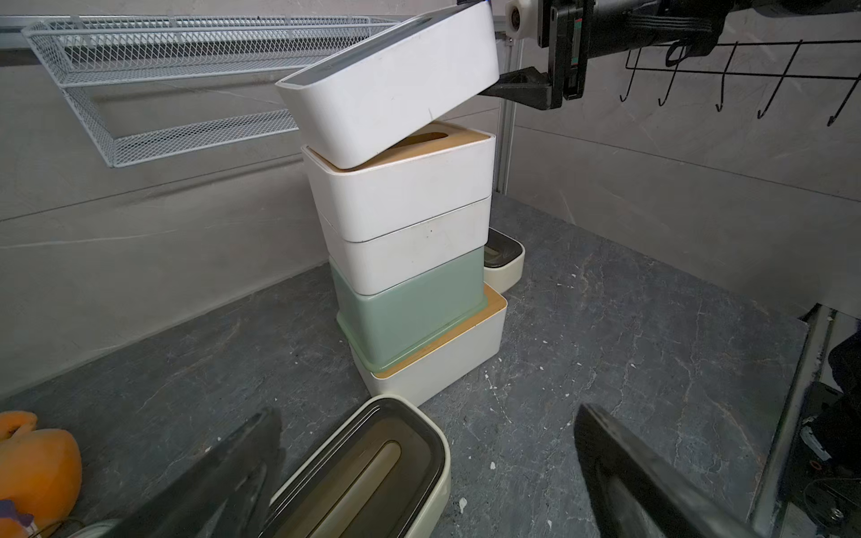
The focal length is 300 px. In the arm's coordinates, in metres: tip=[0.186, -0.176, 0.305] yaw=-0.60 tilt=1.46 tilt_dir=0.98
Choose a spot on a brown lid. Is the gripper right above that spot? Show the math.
Brown lid: pixel (367, 470)
Going straight down, the gripper lands: below the image
Gap right in the image ≈ -0.068 m
Gap up in the image ≈ 0.089 m
Image right, in the arm's axes = (cos(yaw), sin(yaw)) = (cos(-0.60), sin(-0.60)) = (0.825, -0.565)
Image up, in the arm's axes = (-sin(yaw), cos(yaw)) = (0.565, 0.825)
Move = gap right × image right + gap up × image up = -0.068 × (0.825, -0.565) + 0.089 × (0.565, 0.825) = (-0.006, 0.112) m
New position = tip + move = (0.186, -0.176) + (-0.006, 0.112) = (0.180, -0.064) m
Distance to move = √((-0.006)² + 0.112²) = 0.112 m
Lined up (within 0.02 m)? 0.112 ≥ 0.02, so no
